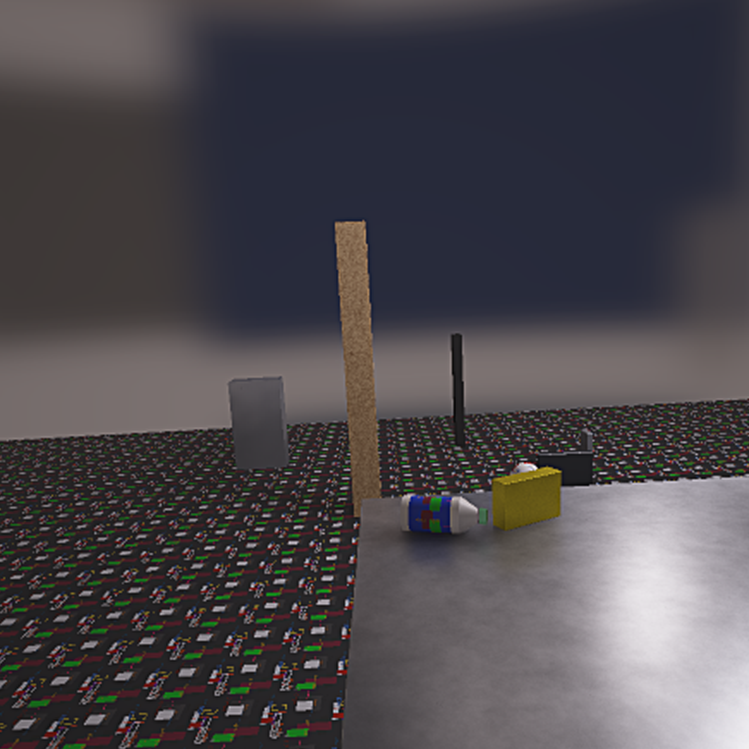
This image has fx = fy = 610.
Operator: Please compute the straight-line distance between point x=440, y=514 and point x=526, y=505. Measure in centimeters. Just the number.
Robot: 17.1
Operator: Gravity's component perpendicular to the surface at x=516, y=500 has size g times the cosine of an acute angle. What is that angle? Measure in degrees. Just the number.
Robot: 90
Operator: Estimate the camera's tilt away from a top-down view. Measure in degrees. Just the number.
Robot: 83
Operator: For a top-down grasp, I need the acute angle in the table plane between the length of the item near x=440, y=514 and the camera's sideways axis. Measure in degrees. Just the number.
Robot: 16
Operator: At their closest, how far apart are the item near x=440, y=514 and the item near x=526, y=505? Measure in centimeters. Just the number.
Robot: 2.3
